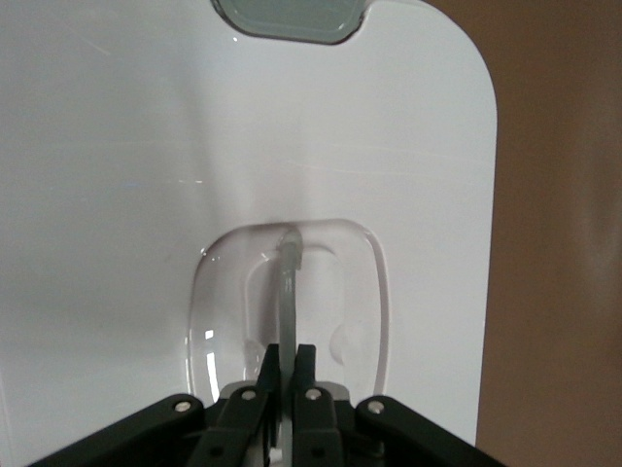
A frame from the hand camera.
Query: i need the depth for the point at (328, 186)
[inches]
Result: 7 in.
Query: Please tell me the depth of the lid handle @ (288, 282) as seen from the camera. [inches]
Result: Estimated at 6 in.
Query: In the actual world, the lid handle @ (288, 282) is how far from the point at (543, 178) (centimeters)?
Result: About 36 cm, straight-line.
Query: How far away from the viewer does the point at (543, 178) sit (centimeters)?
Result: It's about 40 cm away.
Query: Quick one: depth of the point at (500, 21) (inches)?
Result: 15 in or so.
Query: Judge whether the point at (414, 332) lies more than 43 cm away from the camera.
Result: No.
